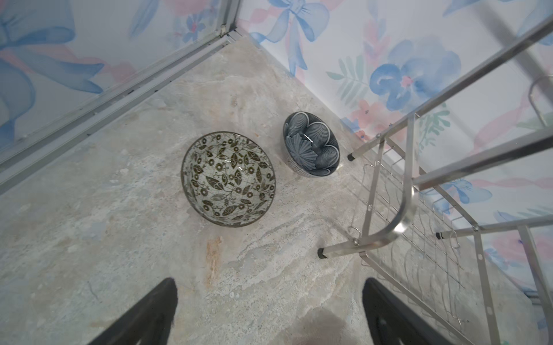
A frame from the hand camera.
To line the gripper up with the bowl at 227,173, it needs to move 6.3cm left.
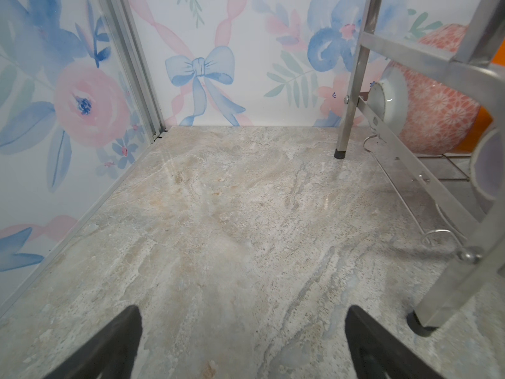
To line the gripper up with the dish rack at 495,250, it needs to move 12.0cm right.
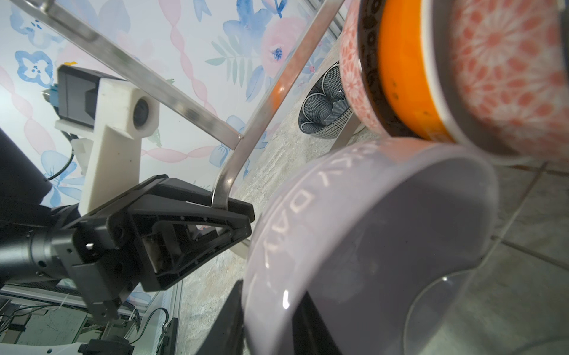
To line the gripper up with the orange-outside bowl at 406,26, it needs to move 5.7cm right.
